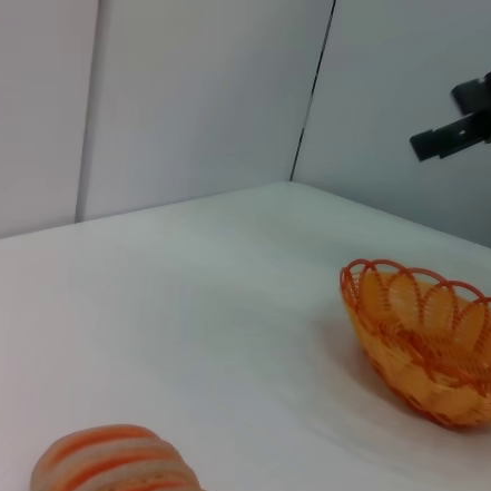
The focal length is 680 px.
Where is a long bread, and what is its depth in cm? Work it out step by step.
Location: (129, 482)
Opposite edges: (30, 479), (197, 479)
Size in the image = 197 − 30 = 167 px
True size ≈ 6.4 cm
Depth = focal length × true size / size in the image = 680 × 6.4 / 167 = 26.1 cm
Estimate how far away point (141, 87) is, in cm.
59.3
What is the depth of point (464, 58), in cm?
82.2
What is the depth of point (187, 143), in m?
0.683
